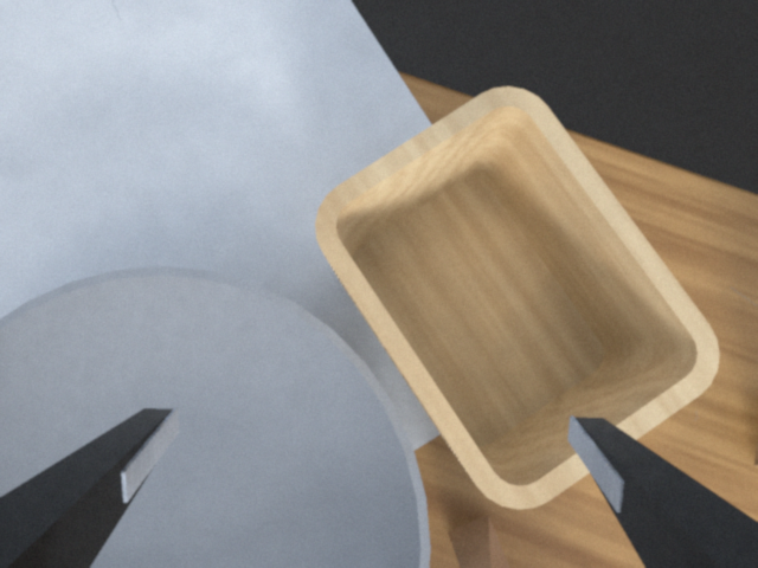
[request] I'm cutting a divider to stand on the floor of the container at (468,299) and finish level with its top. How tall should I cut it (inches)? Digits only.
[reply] 2.6
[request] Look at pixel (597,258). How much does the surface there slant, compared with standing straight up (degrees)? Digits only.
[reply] 0
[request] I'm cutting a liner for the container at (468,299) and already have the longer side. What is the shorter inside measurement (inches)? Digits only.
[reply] 2.6
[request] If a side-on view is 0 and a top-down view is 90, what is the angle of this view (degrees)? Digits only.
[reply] 83
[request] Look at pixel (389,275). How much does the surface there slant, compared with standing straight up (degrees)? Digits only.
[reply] 90
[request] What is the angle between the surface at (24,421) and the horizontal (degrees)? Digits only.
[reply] 44
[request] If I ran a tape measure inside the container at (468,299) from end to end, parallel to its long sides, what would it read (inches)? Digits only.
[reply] 3.6
